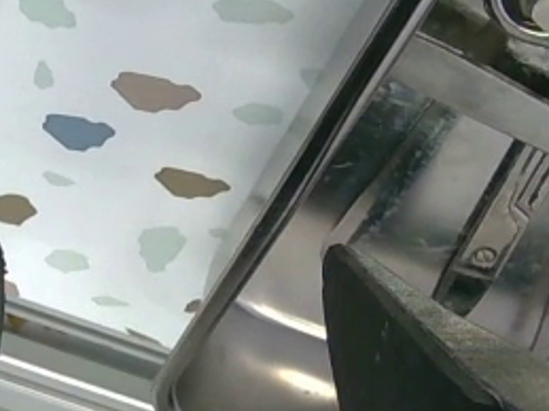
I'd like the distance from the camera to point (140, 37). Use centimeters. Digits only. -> 18.4
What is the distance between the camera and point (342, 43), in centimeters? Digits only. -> 17.8
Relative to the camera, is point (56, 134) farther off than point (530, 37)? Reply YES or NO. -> YES
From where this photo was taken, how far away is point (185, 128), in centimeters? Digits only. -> 20.3
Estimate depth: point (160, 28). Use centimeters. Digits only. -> 18.2
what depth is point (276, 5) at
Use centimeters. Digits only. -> 17.4
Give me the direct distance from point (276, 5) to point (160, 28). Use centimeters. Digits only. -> 2.7
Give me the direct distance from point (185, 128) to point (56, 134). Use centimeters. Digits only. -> 3.6
